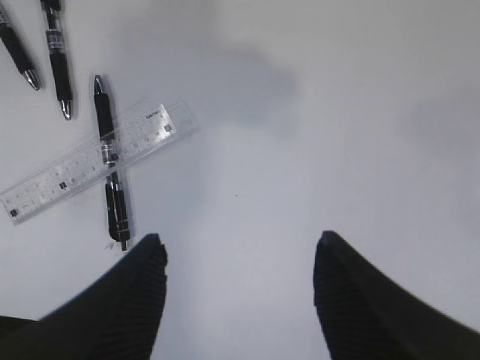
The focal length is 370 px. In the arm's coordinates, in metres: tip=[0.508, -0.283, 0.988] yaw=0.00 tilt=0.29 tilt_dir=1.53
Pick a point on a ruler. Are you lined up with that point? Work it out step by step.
Ruler: pixel (91, 160)
Going straight down, the gripper lands at: (230, 164)
Offset right in the picture ≈ -0.115 m
Offset up in the picture ≈ 0.005 m
Picture right, in the arm's axes = (cos(yaw), sin(yaw)) = (cos(0.00), sin(0.00)) = (1.000, 0.000)
Picture up, in the arm's axes = (-sin(yaw), cos(yaw)) = (0.000, 1.000)
Move = offset right × picture right + offset up × picture up = -0.115 × (1.000, 0.000) + 0.005 × (0.000, 1.000) = (-0.115, 0.005) m
Goal = tip + move = (0.508, -0.283) + (-0.115, 0.005) = (0.393, -0.278) m
Length of the move = √((-0.115)² + 0.005²) = 0.115 m
Lined up (within 0.02 m)? 0.115 ≥ 0.02, so no
